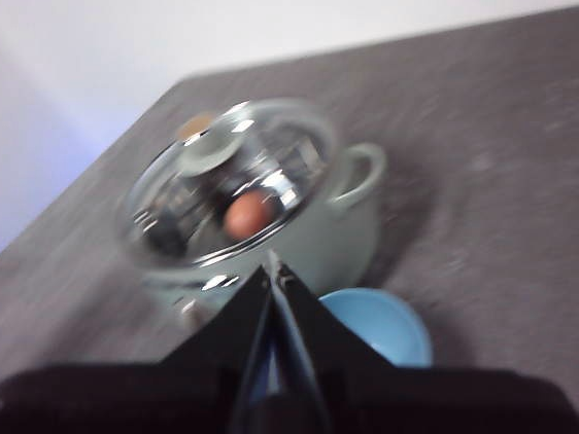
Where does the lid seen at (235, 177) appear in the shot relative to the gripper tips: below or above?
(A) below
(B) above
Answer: B
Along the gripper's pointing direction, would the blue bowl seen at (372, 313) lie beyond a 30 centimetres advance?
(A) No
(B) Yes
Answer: A
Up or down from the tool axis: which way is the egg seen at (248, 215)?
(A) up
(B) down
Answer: B
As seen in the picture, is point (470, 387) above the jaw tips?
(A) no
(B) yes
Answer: A
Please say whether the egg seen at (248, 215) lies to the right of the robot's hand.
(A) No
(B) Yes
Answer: A
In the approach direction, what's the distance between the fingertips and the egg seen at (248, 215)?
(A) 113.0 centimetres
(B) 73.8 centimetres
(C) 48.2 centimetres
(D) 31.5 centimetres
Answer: D
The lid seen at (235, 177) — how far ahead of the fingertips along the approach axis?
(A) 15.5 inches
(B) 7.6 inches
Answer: A
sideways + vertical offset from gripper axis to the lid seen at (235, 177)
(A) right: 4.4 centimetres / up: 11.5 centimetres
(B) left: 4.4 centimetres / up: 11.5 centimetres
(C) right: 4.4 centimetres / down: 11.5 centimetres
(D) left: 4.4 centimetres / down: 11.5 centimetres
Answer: D
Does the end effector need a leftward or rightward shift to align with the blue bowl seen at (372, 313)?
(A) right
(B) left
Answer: A
